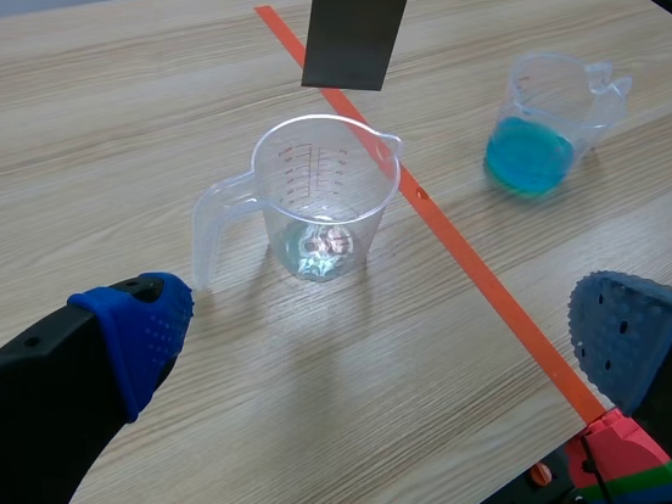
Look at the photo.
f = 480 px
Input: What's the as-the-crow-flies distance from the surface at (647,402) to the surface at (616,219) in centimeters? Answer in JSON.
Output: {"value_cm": 39.0}
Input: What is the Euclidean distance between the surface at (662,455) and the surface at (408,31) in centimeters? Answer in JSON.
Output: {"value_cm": 49.4}
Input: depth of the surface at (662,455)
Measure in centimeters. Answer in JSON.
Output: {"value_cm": 25.9}
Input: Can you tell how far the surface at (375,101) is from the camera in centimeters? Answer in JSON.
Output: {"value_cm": 48.3}
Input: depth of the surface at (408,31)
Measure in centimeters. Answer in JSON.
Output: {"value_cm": 56.6}
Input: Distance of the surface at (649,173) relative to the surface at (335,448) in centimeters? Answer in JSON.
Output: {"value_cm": 40.7}
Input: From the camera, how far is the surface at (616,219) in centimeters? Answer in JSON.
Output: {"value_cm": 42.3}
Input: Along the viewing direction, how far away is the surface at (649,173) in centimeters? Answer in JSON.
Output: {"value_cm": 46.4}
